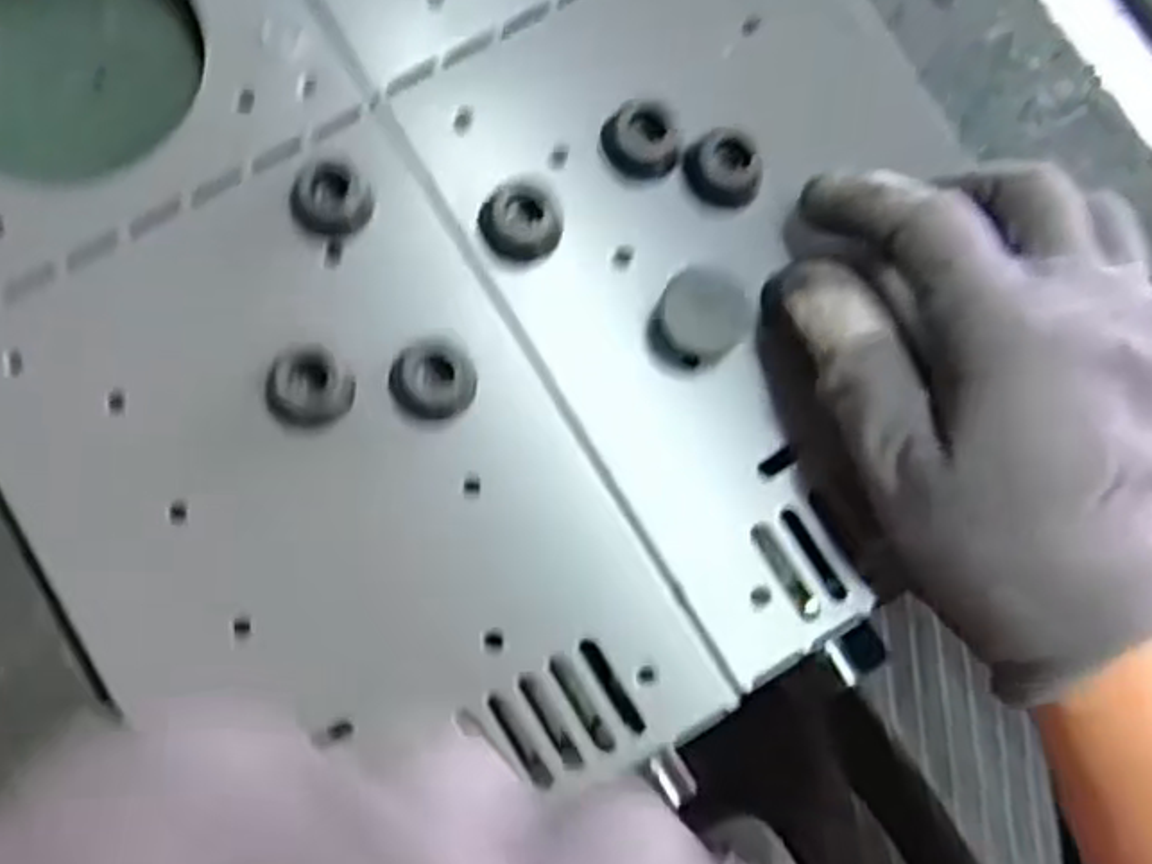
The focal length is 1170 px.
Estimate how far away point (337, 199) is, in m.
0.335
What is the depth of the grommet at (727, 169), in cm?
34.9
